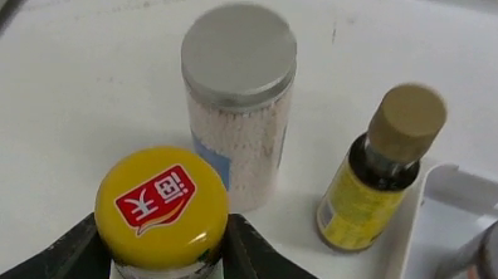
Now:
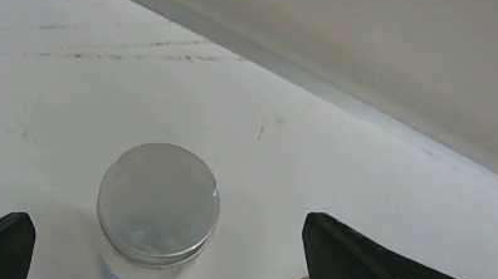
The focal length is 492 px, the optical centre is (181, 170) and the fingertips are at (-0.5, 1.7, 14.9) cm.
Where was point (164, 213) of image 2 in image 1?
[245, 57]
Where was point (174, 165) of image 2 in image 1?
[246, 18]
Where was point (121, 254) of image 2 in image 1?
[212, 108]
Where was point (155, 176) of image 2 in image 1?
[231, 30]
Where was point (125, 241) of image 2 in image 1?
[214, 87]
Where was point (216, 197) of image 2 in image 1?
[293, 36]
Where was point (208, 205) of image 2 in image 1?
[285, 41]
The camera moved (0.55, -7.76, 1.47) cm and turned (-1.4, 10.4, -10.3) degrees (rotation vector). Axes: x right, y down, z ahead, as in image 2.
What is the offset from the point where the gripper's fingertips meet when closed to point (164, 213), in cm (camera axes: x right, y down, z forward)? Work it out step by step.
Same point in image 1: (245, 57)
Lens distortion: small
Corrected for the turn = (245, 57) rotated by (1.4, -10.4, 10.3) degrees = (176, 51)
Shift in y = 51 − 213 = -162 px
Pixels from centre = 51 − 170 = -119 px
Depth = (focal length × move down − pixels from centre × move ahead) ÷ shift = (492 × (-7.76) − (-119) × 1.47) ÷ (-162) = (-3817.92 − (-174.93)) ÷ (-162) = -3642.99 ÷ (-162) = 22.5 cm
Right of the camera = (x − centre x) × depth ÷ focal length = (164 − 181) × 22.5 ÷ 492 = -0.8 cm
Down from the camera = (y − centre y) × depth ÷ focal length = (213 − 170) × 22.5 ÷ 492 = 2.0 cm
Offset = (right, down, depth) − fingertips = (-0.8, 2.0, 22.5) − (-0.5, 1.7, 14.9) = (-0.3, 0.3, 7.6) cm
If I closed now, would that point be between the fingertips? no
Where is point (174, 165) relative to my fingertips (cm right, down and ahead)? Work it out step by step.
Same point in image 1: (246, 18)
Lens distortion: small
Corrected for the turn = (246, 18) rotated by (1.4, -10.4, 10.3) degrees = (184, 13)
Shift in y = 13 − 165 = -152 px
Pixels from centre = 13 − 170 = -157 px
Depth = (focal length × move down − pixels from centre × move ahead) ÷ shift = (492 × (-7.76) − (-157) × 1.47) ÷ (-152) = (-3817.92 − (-230.79)) ÷ (-152) = -3587.13 ÷ (-152) = 23.6 cm
Right of the camera = (x − centre x) × depth ÷ focal length = (174 − 181) × 23.6 ÷ 492 = -0.3 cm
Down from the camera = (y − centre y) × depth ÷ focal length = (165 − 170) × 23.6 ÷ 492 = -0.2 cm
Offset = (right, down, depth) − fingertips = (-0.3, -0.2, 23.6) − (-0.5, 1.7, 14.9) = (0.2, -1.9, 8.7) cm
If I closed now, would that point be between the fingertips? no
